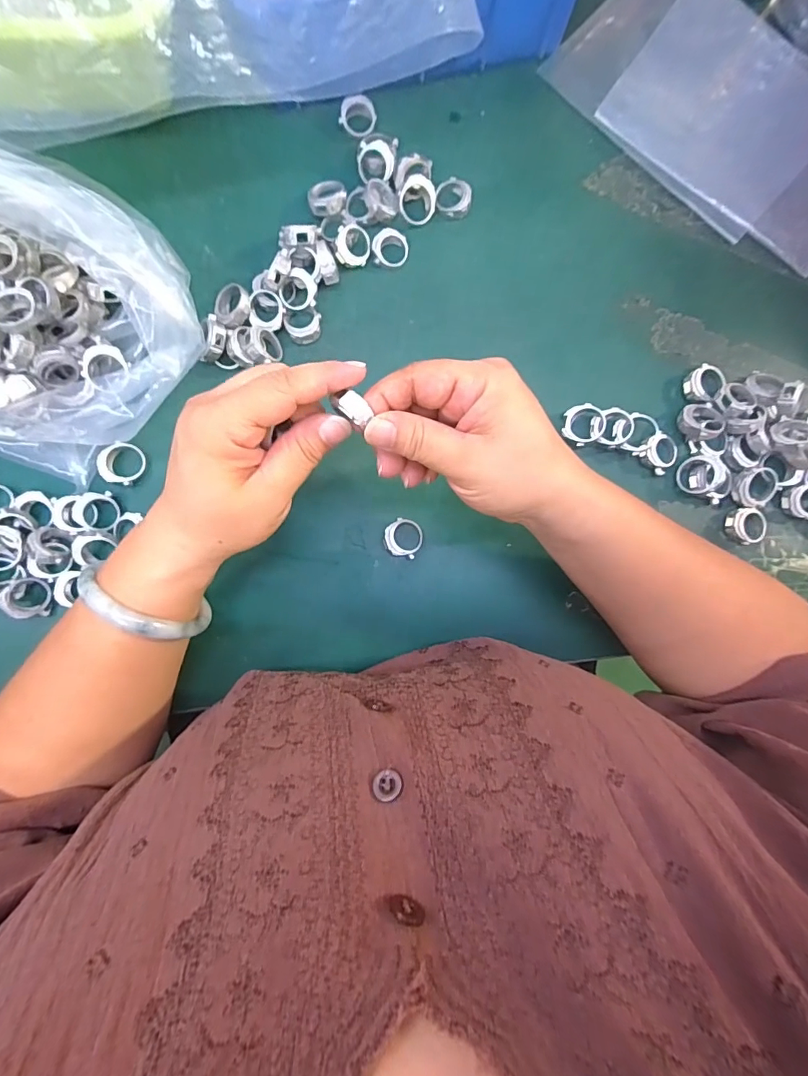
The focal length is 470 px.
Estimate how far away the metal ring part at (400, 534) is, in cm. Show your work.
Edge pixels: (403, 518), (403, 558)
Actual size ≈ 2.7 cm
Apparent size = 558 - 518 = 40 px
Depth = focal length · actual size / apparent size = 470 · 2.7 / 40 = 31.7 cm
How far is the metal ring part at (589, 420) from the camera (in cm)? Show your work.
Edge pixels: (562, 426), (606, 426)
Actual size ≈ 3.1 cm
Apparent size = 606 - 562 = 44 px
Depth = focal length · actual size / apparent size = 470 · 3.1 / 44 = 33.1 cm
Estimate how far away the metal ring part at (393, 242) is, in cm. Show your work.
Edge pixels: (390, 227), (390, 268)
Actual size ≈ 3.0 cm
Apparent size = 268 - 227 = 41 px
Depth = focal length · actual size / apparent size = 470 · 3.0 / 41 = 34.4 cm
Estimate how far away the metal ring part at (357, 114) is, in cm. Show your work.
Edge pixels: (357, 94), (357, 139)
Actual size ≈ 3.3 cm
Apparent size = 139 - 94 = 45 px
Depth = focal length · actual size / apparent size = 470 · 3.3 / 45 = 34.5 cm
